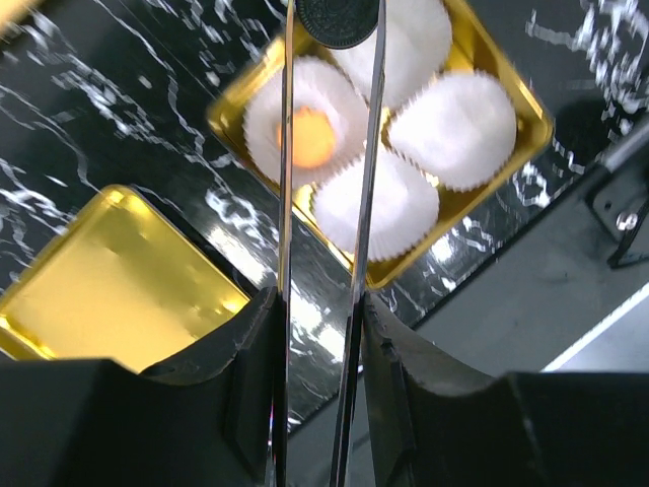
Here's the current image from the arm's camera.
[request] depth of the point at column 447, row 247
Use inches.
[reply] Approximately 13.2 inches.
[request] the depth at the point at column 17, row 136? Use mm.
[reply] Approximately 289 millimeters.
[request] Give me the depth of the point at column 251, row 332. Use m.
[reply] Approximately 0.098 meters.
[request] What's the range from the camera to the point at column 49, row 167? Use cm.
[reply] Approximately 29.7 centimeters.
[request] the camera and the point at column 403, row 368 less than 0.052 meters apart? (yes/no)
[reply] No.
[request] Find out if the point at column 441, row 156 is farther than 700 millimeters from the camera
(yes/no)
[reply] No.
